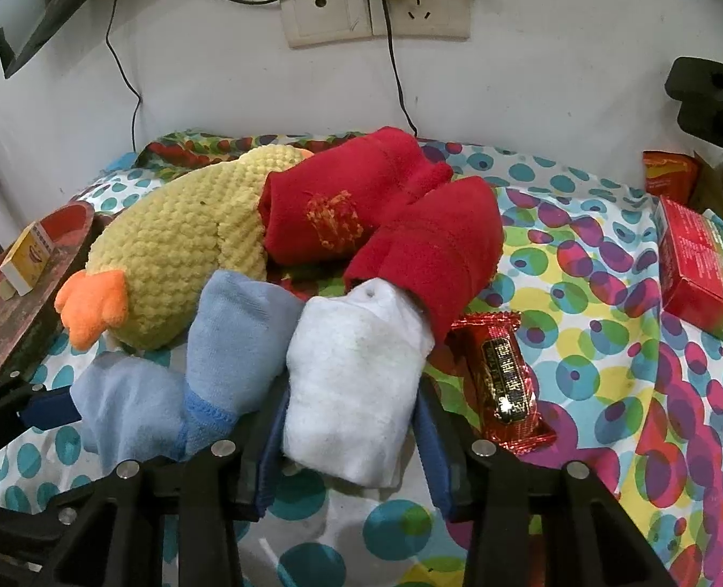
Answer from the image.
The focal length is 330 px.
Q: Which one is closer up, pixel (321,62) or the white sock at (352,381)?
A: white sock at (352,381)
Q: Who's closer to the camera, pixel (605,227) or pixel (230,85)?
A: pixel (605,227)
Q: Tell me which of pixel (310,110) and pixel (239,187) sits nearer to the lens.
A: pixel (239,187)
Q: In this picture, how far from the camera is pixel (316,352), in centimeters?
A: 9.8
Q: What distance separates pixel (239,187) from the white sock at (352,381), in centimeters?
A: 13.1
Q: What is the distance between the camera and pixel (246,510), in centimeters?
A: 6.1
